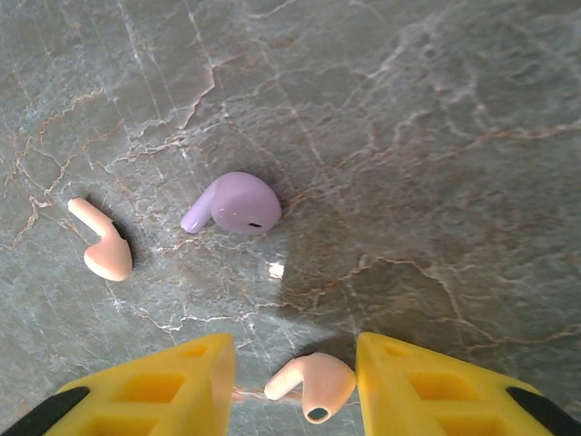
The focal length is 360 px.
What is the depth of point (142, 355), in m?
0.14
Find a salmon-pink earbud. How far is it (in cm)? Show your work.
Pixel: (313, 386)
Endpoints: (301, 402), (328, 354)
Size in the image = sqrt((328 - 301)^2 + (402 - 354)^2) = 55 px
True size ≈ 1.4 cm
Distance = focal length * true size / size in the image = 360 * 1.4 / 55 = 9.2 cm
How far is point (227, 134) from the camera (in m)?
0.09
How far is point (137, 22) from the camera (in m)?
0.09
